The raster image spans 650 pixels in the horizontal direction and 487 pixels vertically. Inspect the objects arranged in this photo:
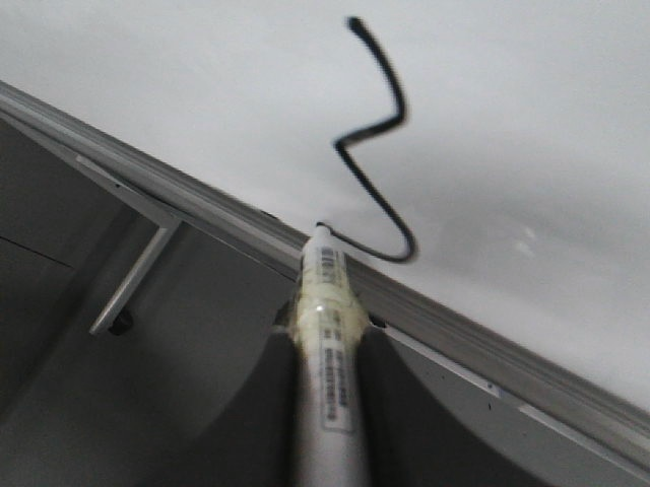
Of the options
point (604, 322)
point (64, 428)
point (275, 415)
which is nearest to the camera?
point (275, 415)

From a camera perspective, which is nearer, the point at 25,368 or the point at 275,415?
the point at 275,415

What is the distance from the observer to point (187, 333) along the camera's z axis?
1.10 meters

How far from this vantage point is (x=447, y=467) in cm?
6.4

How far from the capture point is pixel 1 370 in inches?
42.06

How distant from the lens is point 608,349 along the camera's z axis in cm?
14.4

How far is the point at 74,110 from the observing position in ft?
0.78

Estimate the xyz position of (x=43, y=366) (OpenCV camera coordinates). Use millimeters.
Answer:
(-653, 306, 1145)

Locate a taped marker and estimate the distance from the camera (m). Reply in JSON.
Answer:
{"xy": [327, 334], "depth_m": 0.111}

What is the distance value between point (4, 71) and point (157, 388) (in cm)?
94.4

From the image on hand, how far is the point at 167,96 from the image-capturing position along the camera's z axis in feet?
0.63

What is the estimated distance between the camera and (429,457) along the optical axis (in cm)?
6.6

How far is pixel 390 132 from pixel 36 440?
1271mm

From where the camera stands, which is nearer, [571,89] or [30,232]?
[571,89]

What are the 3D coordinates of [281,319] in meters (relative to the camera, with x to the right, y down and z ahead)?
(-0.013, 0.023, 0.132)

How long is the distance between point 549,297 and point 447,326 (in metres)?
0.04

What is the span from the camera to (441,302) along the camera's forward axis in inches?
6.82

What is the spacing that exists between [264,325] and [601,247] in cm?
98.0
